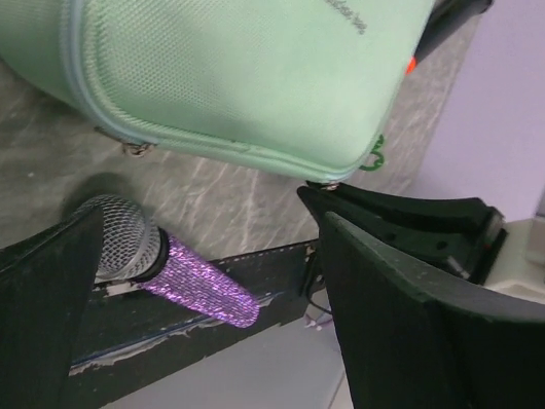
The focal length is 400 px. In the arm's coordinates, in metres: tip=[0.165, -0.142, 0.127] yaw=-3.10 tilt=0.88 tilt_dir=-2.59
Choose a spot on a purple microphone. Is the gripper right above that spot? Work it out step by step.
Purple microphone: pixel (140, 254)
Where the gripper would land: (59, 125)
Offset right in the picture ≈ 0.012 m
Offset up in the picture ≈ -0.071 m
Picture right, in the arm's axes = (cos(yaw), sin(yaw)) = (cos(-3.10), sin(-3.10)) = (-0.999, -0.042)
Picture up, in the arm's axes = (-sin(yaw), cos(yaw)) = (0.042, -0.999)
Move = offset right × picture right + offset up × picture up = 0.012 × (-0.999, -0.042) + (-0.071) × (0.042, -0.999) = (-0.015, 0.070) m
Target = tip + move = (0.165, -0.142) + (-0.015, 0.070) = (0.150, -0.072) m
Distance to move = √((-0.015)² + 0.070²) = 0.072 m
Lined up (within 0.02 m)? 0.072 ≥ 0.02, so no
